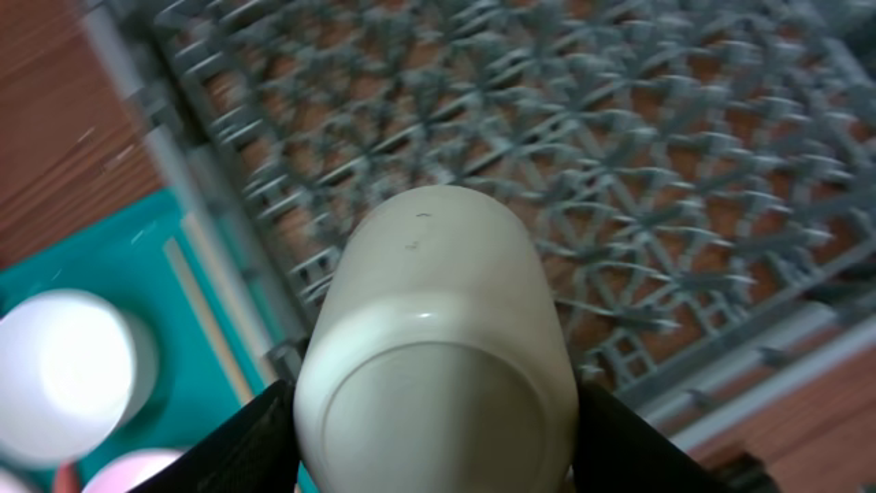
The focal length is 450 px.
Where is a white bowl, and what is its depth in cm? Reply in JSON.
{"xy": [77, 348], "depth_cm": 35.0}
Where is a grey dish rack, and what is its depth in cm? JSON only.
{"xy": [659, 121], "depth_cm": 35.0}
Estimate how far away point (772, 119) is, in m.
0.338
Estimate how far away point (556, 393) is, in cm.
7.9
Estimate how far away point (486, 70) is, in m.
0.362
